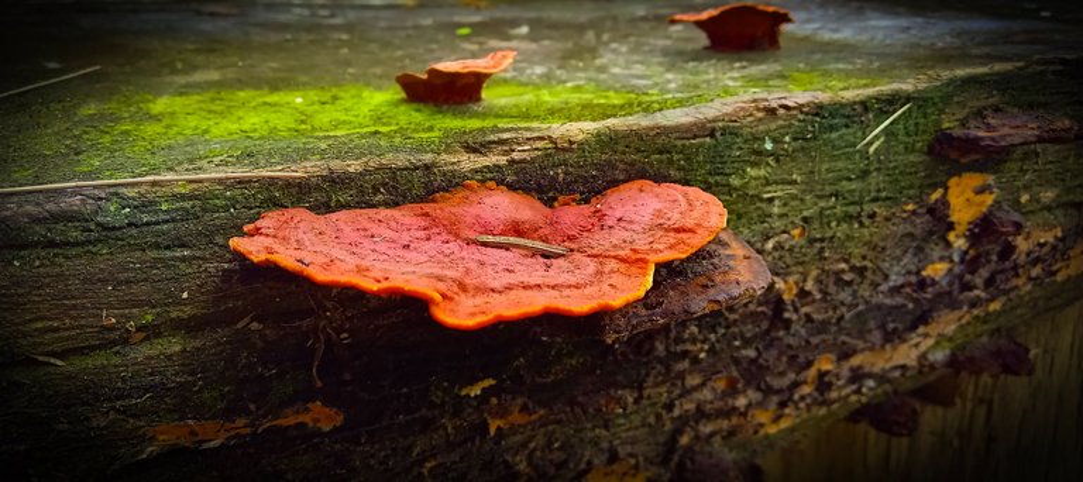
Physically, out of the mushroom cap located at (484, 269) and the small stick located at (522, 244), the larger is the mushroom cap.
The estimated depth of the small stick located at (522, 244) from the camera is 148 millimeters.
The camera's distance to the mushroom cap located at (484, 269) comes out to 137 millimeters.
